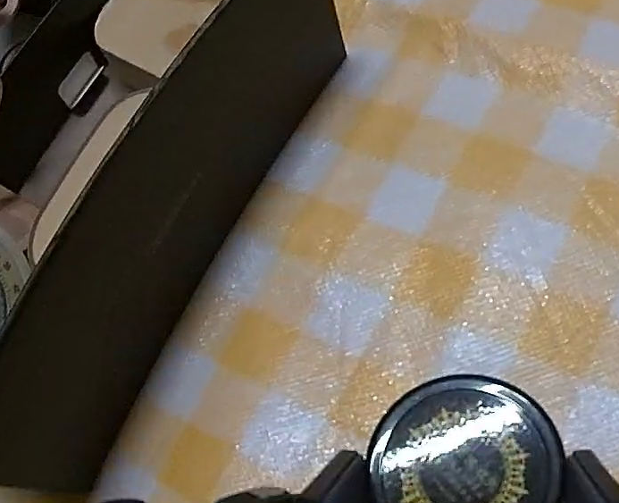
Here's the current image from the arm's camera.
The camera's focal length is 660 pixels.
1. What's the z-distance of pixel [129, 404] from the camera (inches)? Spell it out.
eight inches
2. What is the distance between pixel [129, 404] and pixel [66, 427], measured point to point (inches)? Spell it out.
one inch
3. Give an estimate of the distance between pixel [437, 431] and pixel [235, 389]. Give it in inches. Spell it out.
three inches
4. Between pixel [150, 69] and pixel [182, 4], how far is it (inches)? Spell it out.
one inch
